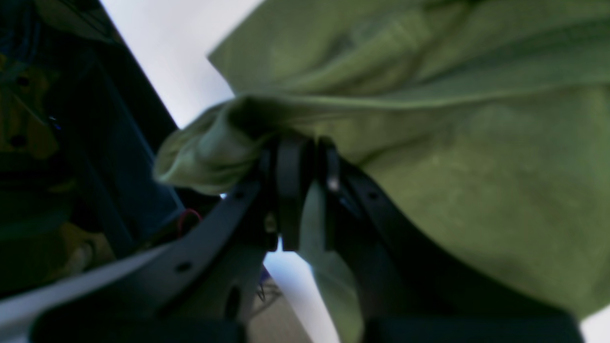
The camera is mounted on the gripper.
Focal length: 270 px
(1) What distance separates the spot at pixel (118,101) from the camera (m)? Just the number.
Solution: 0.590
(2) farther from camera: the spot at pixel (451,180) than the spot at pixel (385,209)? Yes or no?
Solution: yes
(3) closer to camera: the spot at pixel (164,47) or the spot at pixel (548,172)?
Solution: spot at pixel (548,172)
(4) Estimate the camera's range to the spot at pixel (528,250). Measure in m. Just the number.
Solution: 0.132
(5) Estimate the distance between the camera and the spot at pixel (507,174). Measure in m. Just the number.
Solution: 0.136
